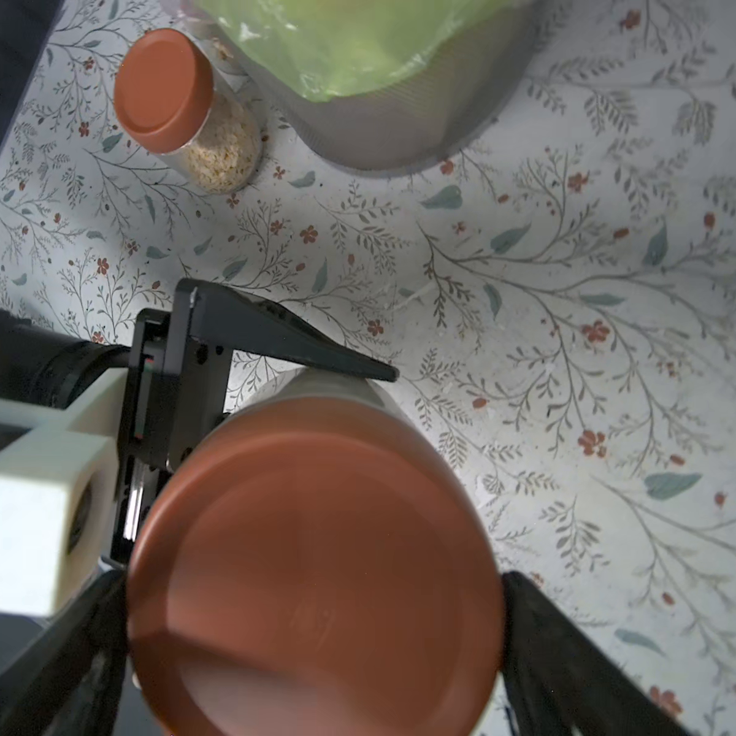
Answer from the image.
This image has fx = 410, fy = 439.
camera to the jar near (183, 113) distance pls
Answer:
31.0cm
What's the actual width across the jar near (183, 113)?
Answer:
8.1cm
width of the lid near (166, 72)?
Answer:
8.2cm
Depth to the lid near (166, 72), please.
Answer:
31.5cm
